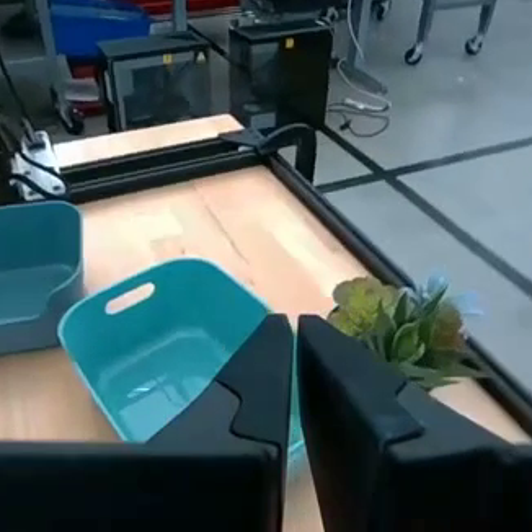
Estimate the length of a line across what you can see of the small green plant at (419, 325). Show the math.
Actual size ≈ 11.3 cm
Edges: (353, 279), (467, 358)
Apparent size = √((467 − 353)² + (358 − 279)²) = 139 px
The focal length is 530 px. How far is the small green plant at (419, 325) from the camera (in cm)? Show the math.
Depth = focal length × actual size / apparent size = 530 × 11.3 / 139 = 43.1 cm
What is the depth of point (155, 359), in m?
0.48
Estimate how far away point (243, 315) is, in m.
0.45
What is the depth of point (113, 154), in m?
0.78
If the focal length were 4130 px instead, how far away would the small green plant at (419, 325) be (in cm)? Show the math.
Depth = focal length × actual size / apparent size = 4130 × 11.3 / 139 = 335.7 cm
